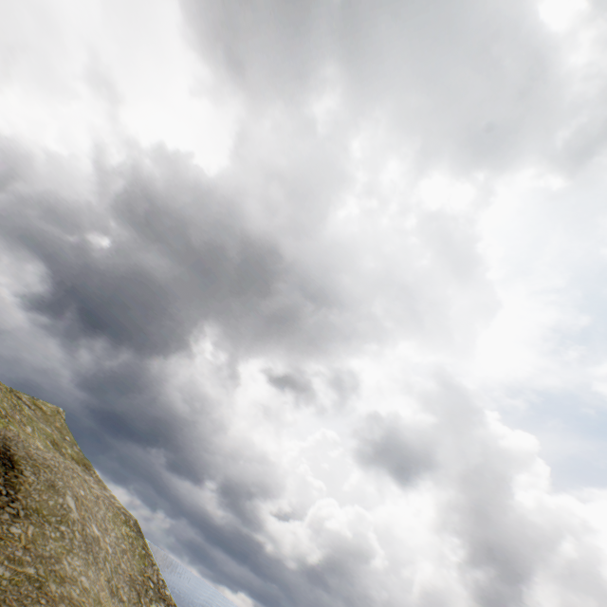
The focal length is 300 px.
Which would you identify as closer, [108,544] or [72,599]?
[72,599]

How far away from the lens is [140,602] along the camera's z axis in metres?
31.8

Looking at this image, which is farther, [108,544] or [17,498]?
[108,544]

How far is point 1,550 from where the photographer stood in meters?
19.1

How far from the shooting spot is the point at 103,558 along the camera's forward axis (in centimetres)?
2916

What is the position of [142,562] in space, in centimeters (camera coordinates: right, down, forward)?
(-1975, 3186, 3728)

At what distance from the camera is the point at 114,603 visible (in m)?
27.2

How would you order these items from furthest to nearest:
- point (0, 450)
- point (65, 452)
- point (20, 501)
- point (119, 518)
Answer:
point (65, 452) → point (119, 518) → point (0, 450) → point (20, 501)

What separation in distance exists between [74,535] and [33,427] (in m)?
24.1

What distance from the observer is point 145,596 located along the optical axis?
33375mm

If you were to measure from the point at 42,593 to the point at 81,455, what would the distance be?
3965cm

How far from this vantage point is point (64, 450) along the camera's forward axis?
1807 inches

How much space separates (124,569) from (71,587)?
1471 cm

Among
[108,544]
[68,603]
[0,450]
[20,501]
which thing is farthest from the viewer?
[108,544]

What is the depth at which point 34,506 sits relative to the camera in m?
24.6

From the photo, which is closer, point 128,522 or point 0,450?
point 0,450

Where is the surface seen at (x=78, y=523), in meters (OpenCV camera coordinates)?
(-20.46, 19.94, 27.56)

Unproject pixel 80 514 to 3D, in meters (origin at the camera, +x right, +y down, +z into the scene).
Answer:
(-21.17, 20.00, 28.77)

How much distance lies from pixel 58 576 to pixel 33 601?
3.63 meters

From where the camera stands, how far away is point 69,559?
23188mm

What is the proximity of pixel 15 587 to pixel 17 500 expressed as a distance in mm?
8158

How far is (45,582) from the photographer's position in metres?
19.4

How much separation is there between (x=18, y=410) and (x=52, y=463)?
1645 centimetres
